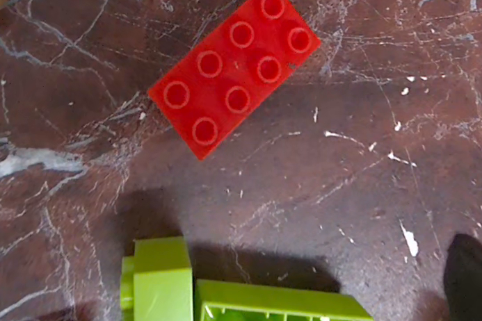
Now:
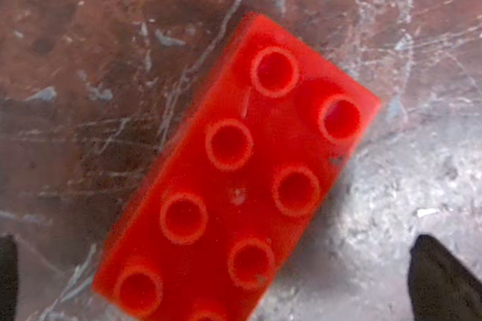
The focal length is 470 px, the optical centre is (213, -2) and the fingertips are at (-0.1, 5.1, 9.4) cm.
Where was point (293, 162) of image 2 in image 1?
[271, 55]
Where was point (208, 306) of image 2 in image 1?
[210, 115]
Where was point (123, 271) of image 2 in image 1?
[171, 82]
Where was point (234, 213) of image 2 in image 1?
[234, 71]
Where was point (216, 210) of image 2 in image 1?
[226, 67]
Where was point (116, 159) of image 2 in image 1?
[165, 46]
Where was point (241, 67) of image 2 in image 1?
[255, 1]
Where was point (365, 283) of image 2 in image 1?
[287, 165]
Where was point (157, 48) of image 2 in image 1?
out of view
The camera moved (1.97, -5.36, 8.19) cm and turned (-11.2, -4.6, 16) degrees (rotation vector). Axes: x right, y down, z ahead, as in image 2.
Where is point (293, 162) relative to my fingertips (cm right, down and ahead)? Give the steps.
In image 1: (271, 55)
Lens distortion: small
Without the rotation = (271, 55) rotated by (11.2, 4.6, -16) degrees = (310, -60)
Parallax in y = -60 - 162 = -222 px
Pixels from centre = -60 - (-2) = -58 px
Depth = (focal length * move down - pixels from centre * move ahead) / parallax = (470 * (-5.36) - (-58) * 8.19) / (-222) = (-2519.2 - (-475.02)) / (-222) = -2044.18 / (-222) = 9.2 cm
Right of the camera ≈ 1.6 cm
Down from the camera ≈ 3.0 cm
From the fingertips = (right, down, depth) - fingertips = (1.6, 3.0, 9.2) - (-0.1, 5.1, 9.4) = (1.7, -2.1, -0.2) cm
Between the fingers? no
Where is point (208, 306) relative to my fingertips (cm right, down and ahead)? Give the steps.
In image 1: (210, 115)
Lens distortion: small
Without the rotation = (210, 115) rotated by (11.2, 4.6, -16) degrees = (266, 13)
Parallax in y = 13 - 306 = -293 px
Pixels from centre = 13 - (-2) = 15 px
Depth = (focal length * move down - pixels from centre * move ahead) / parallax = (470 * (-5.36) - 15 * 8.19) / (-293) = (-2519.2 - 122.85) / (-293) = -2642.05 / (-293) = 9.0 cm
Right of the camera ≈ -0.1 cm
Down from the camera ≈ 5.5 cm
From the fingertips = (right, down, depth) - fingertips = (-0.1, 5.5, 9.0) - (-0.1, 5.1, 9.4) = (0.0, 0.4, -0.4) cm
Between the fingers? yes
